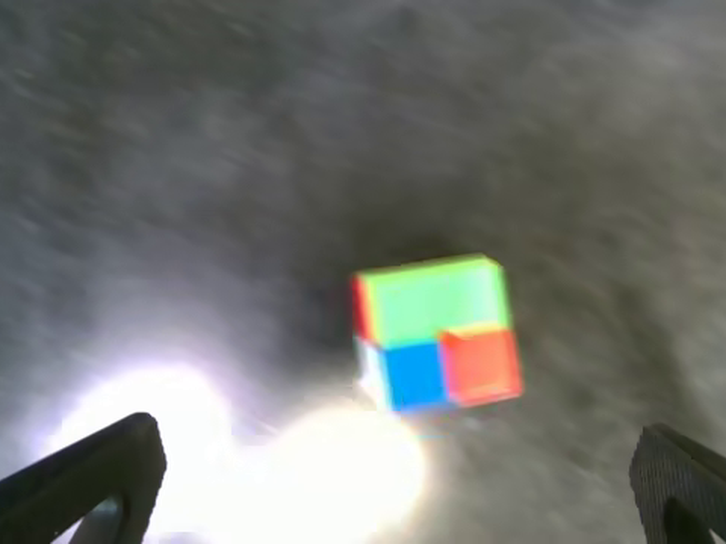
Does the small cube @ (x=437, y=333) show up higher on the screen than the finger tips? Yes.
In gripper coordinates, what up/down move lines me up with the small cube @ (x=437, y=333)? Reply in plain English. It's 3.6 centimeters down in the gripper's frame.
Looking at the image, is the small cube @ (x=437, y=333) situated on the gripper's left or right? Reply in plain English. Right, no doubt.
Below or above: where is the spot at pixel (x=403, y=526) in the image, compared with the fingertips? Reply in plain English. The spot at pixel (x=403, y=526) appears below the fingertips in the image.
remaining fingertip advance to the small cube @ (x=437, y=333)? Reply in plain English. Approx. 8.5 centimeters.
